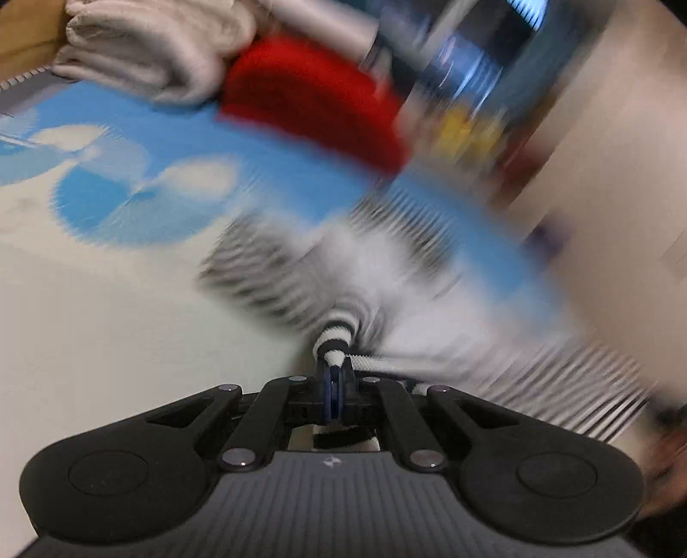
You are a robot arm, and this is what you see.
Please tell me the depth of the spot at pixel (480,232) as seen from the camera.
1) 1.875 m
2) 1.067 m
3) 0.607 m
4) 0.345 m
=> 2) 1.067 m
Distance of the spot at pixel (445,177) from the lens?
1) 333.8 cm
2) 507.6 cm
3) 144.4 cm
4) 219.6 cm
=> 3) 144.4 cm
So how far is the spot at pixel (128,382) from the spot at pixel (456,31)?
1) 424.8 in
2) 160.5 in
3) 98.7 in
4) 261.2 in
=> 3) 98.7 in
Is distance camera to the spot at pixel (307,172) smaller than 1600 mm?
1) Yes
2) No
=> 1) Yes
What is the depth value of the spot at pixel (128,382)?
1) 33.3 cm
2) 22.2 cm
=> 2) 22.2 cm
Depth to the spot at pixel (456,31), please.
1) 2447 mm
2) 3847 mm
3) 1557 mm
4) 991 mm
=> 3) 1557 mm
